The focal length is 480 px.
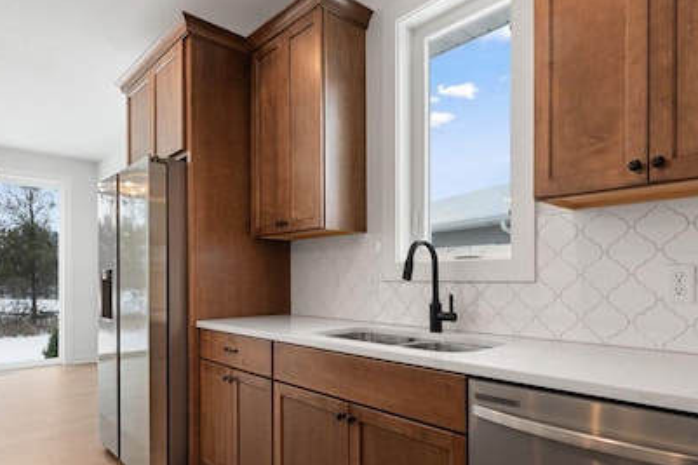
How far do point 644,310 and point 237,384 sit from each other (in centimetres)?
169

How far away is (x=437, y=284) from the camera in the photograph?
210 cm

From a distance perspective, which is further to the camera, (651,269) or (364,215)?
(364,215)

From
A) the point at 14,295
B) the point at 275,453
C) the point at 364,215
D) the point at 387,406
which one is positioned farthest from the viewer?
the point at 14,295

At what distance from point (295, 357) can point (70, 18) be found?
102 inches

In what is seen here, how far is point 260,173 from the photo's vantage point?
280 cm

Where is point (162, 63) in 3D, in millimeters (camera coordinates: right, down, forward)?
(-1136, -1007, 2950)

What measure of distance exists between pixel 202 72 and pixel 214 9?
0.51 metres

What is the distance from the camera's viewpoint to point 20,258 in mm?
5492

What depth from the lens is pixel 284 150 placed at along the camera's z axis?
2.62 meters

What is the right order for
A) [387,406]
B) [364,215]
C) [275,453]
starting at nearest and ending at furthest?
[387,406] < [275,453] < [364,215]

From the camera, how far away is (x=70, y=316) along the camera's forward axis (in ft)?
18.8

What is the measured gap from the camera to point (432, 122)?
2.50m

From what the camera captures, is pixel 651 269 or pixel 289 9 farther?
pixel 289 9

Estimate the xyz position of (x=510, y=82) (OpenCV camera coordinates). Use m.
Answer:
(0.65, -0.60, 2.10)

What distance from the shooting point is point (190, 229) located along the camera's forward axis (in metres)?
2.63

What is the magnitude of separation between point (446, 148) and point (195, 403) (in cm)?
188

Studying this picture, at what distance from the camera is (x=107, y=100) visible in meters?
4.27

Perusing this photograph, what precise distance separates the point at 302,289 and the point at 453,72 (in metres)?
1.47

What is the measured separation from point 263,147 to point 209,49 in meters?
0.63

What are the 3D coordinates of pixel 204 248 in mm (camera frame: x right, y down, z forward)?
(-820, 94, 2657)

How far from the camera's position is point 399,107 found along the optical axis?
8.25 ft

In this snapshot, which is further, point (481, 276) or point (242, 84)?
point (242, 84)
